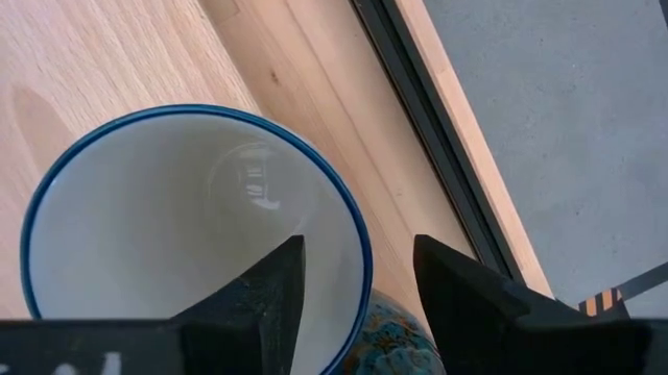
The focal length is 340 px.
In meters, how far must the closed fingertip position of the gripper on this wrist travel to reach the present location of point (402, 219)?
0.143

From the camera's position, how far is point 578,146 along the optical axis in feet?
2.602

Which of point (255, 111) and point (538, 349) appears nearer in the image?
point (538, 349)

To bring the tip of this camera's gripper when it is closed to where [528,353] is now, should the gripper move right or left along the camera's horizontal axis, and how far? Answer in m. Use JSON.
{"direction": "right", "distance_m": 0.022}

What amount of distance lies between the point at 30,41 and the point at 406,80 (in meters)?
0.203

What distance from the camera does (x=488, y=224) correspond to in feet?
0.783

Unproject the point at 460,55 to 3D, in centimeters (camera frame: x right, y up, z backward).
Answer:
(27.9, 28.7, -72.5)

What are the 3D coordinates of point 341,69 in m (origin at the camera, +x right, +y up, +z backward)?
(0.007, 0.079, -0.223)

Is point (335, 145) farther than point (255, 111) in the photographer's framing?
Yes

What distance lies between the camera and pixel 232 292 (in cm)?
6.8

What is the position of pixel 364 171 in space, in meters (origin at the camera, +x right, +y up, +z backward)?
(0.024, 0.012, -0.237)

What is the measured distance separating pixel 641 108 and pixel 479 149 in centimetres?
83.7

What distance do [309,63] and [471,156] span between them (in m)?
0.124

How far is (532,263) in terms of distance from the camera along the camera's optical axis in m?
0.248

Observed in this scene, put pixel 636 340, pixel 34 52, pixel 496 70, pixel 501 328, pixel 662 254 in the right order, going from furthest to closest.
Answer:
pixel 662 254
pixel 496 70
pixel 34 52
pixel 501 328
pixel 636 340

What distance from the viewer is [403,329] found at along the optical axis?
14.4 centimetres

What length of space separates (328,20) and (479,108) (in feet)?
2.096

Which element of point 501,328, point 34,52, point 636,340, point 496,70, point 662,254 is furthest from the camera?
point 662,254

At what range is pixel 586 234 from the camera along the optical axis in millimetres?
855

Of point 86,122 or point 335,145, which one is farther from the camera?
point 335,145

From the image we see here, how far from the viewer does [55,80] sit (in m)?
0.174

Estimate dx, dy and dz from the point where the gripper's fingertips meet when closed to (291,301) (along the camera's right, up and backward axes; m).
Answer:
(-0.020, -0.009, 0.026)

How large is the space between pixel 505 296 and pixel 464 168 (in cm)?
17.2

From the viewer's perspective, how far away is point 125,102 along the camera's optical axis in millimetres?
178

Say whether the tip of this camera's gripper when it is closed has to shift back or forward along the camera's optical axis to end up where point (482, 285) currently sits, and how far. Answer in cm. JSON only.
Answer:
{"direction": "back", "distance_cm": 3.8}

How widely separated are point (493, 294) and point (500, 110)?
798 mm

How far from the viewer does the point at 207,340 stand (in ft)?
0.130
